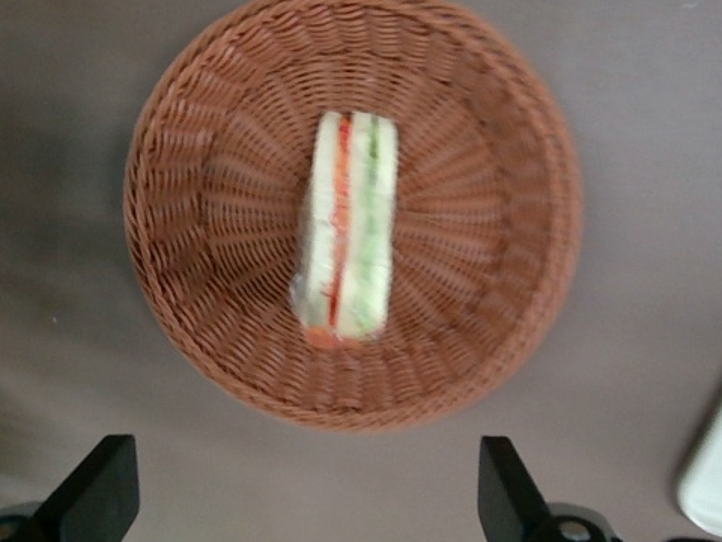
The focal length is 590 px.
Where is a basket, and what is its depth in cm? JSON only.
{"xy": [203, 190], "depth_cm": 42.5}
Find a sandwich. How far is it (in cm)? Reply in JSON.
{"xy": [348, 228], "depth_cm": 34.1}
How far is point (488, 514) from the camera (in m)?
0.136
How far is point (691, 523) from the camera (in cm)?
46.3
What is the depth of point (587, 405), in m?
0.446
